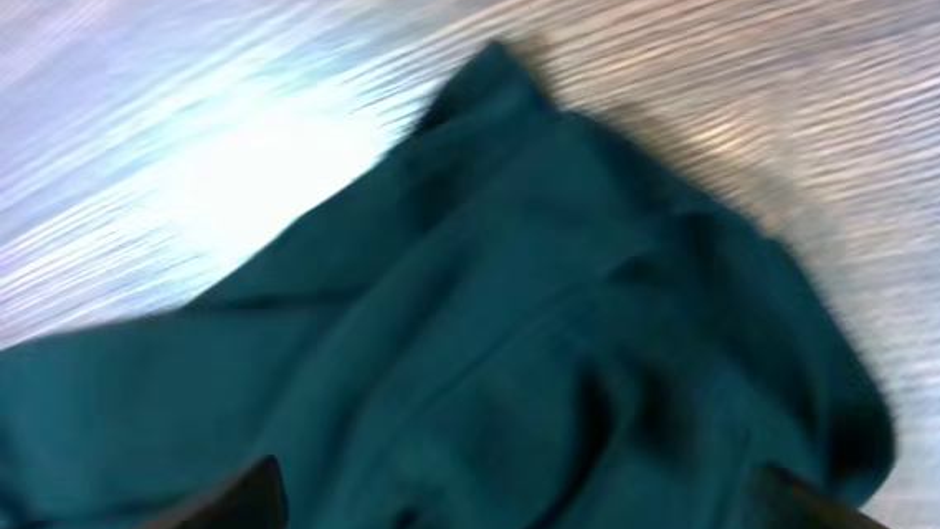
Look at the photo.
### Along the line the hand is pointing, how far ahead of the fingertips does the dark green garment at (519,349) lie in cm? Format: JSON
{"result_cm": 6.5}

